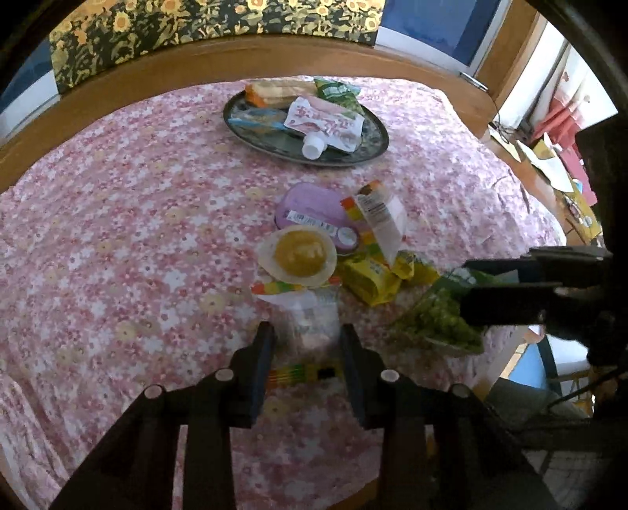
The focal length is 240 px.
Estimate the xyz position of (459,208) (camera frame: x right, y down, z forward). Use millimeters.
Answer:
(166, -62, 211)

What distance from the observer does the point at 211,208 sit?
0.157 m

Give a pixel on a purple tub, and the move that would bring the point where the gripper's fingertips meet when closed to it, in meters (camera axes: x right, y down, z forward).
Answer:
(310,203), offset (0.005, -0.077, 0.025)

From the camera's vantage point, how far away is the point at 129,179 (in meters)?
0.160

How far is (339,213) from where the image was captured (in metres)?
0.155

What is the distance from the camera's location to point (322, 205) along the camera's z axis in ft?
0.511

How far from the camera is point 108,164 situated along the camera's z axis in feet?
0.535

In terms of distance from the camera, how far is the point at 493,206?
0.749 ft

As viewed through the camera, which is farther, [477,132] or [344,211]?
[477,132]

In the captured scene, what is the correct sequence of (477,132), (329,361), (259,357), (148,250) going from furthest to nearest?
(477,132) → (148,250) → (329,361) → (259,357)

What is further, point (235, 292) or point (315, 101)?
point (315, 101)

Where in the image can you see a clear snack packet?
(310,314)

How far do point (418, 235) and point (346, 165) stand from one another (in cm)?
8.4

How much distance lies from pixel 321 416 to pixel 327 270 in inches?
2.97

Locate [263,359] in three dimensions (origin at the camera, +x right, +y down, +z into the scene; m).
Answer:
(-0.016, 0.037, 0.091)

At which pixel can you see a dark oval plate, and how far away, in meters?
(369, 150), 0.215 meters

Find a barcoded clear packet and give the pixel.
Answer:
(381, 219)

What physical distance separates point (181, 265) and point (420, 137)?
32.5cm

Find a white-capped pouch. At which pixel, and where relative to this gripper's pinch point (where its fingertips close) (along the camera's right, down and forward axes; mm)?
(326, 123), offset (20, -162, 55)

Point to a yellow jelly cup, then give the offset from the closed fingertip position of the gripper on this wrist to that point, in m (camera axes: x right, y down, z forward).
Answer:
(300, 252), offset (-0.001, -0.042, -0.004)

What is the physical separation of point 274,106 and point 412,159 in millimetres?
164

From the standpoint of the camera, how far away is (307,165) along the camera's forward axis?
19.1 centimetres

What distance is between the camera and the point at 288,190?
160 mm
